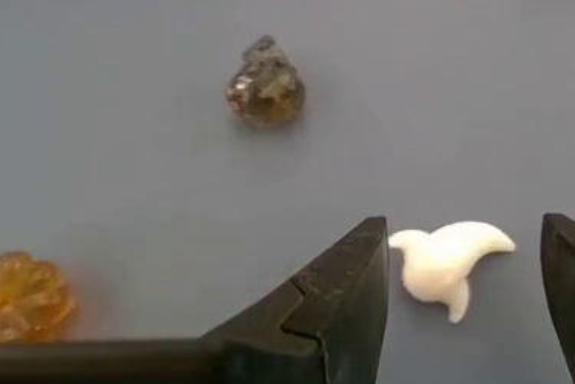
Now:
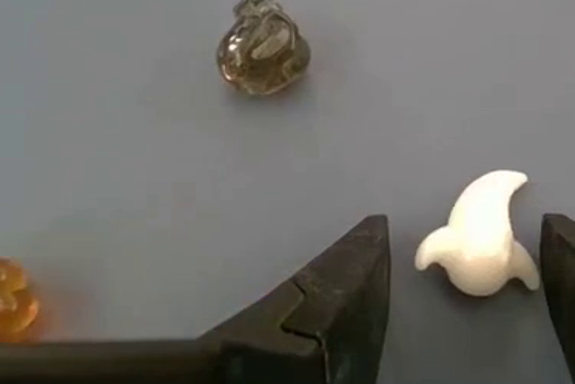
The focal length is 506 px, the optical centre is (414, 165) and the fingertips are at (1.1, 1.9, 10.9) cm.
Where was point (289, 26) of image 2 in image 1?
[289, 71]
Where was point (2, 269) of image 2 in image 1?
[46, 269]
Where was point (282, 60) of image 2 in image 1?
[284, 99]
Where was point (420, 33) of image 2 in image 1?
[402, 76]
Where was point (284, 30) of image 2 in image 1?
[285, 74]
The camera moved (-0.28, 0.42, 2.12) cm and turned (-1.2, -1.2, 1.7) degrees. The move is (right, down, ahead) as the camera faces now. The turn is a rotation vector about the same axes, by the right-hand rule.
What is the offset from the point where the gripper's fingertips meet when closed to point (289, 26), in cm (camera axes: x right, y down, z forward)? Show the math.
In image 1: (289, 71)
Lens distortion: small
Corrected for the turn = (289, 71) rotated by (1.2, 1.2, -1.7) degrees = (297, 64)
Shift in y = 64 − 26 = 38 px
Pixels from centre = 64 − 165 = -101 px
Depth = (focal length × move down − pixels from centre × move ahead) ÷ shift = (506 × 0.42 − (-101) × 2.12) ÷ 38 = (212.52 − (-214.12)) ÷ 38 = 426.64 ÷ 38 = 11.2 cm
Right of the camera = (x − centre x) × depth ÷ focal length = (289 − 414) × 11.2 ÷ 506 = -2.8 cm
Down from the camera = (y − centre y) × depth ÷ focal length = (26 − 165) × 11.2 ÷ 506 = -3.1 cm
From the fingertips = (right, down, depth) − fingertips = (-2.8, -3.1, 11.2) − (1.1, 1.9, 10.9) = (-3.9, -5.0, 0.3) cm
Between the fingers? no
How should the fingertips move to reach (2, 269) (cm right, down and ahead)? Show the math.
In image 1: (46, 269)
Lens distortion: small
Corrected for the turn = (46, 269) rotated by (1.2, 1.2, -1.7) degrees = (66, 267)
Shift in x = 66 − 2 = 64 px
Pixels from centre = 66 − 414 = -348 px
Depth = (focal length × move right − pixels from centre × move ahead) ÷ shift = (506 × (-0.28) − (-348) × 2.12) ÷ 64 = (-141.68 − (-737.76)) ÷ 64 = 596.08 ÷ 64 = 9.3 cm
Right of the camera = (x − centre x) × depth ÷ focal length = (2 − 414) × 9.3 ÷ 506 = -7.6 cm
Down from the camera = (y − centre y) × depth ÷ focal length = (269 − 165) × 9.3 ÷ 506 = 1.9 cm
From the fingertips = (right, down, depth) − fingertips = (-7.6, 1.9, 9.3) − (1.1, 1.9, 10.9) = (-8.7, 0.0, -1.6) cm
Between the fingers? no
